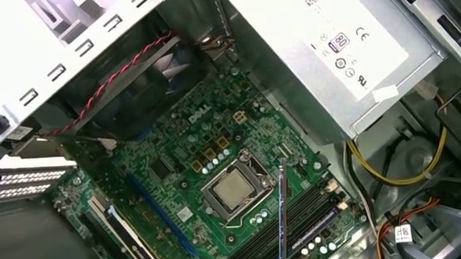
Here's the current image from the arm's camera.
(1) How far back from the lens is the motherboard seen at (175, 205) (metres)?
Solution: From the viewpoint of this photo, the motherboard seen at (175, 205) is 0.348 metres away.
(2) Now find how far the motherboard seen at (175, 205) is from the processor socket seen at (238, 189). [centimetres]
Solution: The distance of the processor socket seen at (238, 189) from the motherboard seen at (175, 205) is about 6.9 centimetres.
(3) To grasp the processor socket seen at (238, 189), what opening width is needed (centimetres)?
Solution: In reality, the processor socket seen at (238, 189) is 6.7 centimetres wide.
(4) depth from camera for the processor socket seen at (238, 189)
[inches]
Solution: The distance from the camera to the processor socket seen at (238, 189) is 13.5 inches.
